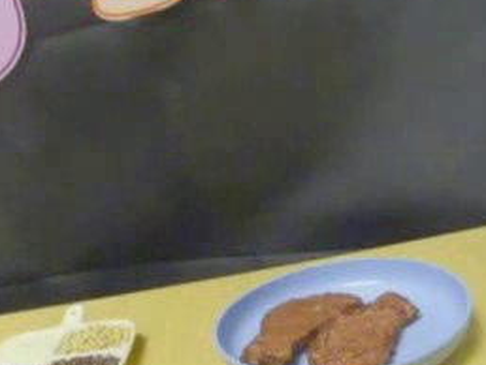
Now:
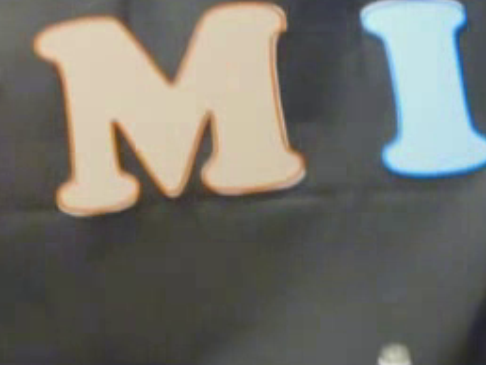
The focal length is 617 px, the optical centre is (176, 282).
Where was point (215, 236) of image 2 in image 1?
[287, 27]
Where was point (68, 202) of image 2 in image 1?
[107, 7]
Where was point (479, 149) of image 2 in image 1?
out of view
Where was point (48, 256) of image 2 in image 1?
[96, 80]
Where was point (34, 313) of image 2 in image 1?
[91, 149]
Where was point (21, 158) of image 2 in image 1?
out of view
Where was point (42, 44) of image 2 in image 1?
out of view
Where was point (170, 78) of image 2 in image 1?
out of view
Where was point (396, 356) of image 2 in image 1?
out of view
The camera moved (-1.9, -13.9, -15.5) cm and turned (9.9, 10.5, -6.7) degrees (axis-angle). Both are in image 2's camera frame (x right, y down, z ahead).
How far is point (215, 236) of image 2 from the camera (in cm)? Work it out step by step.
In image 1: (287, 27)
Lens distortion: too large to triangulate
Depth ≈ 88.9 cm
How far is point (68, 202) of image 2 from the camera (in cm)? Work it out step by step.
In image 1: (107, 7)
Lens distortion: too large to triangulate
Depth ≈ 89.3 cm
